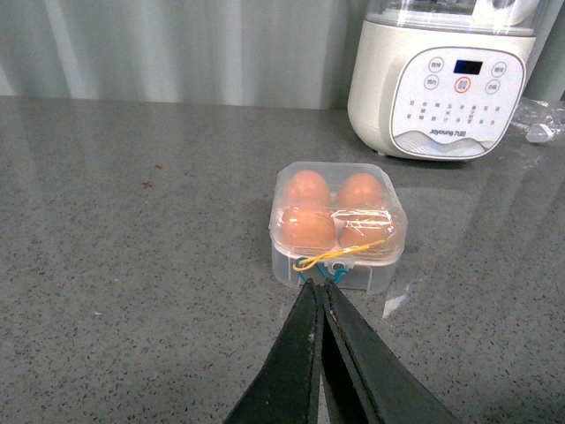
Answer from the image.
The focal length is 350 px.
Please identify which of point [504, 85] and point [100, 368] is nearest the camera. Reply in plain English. Measured from the camera, the closer of point [504, 85] and point [100, 368] is point [100, 368].
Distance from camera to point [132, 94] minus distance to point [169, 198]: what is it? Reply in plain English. Depth-wise, point [132, 94] exceeds point [169, 198] by 29.1 centimeters.
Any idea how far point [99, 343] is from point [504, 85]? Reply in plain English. Between point [99, 343] and point [504, 85], the distance is 46.4 centimeters.
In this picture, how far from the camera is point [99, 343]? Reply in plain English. Point [99, 343] lies at roughly 21.4 centimeters from the camera.
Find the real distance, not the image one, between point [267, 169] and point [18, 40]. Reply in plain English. The estimated distance from point [18, 40] to point [267, 169] is 53.2 centimeters.
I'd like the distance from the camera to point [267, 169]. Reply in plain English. By my estimate, point [267, 169] is 44.6 centimeters from the camera.
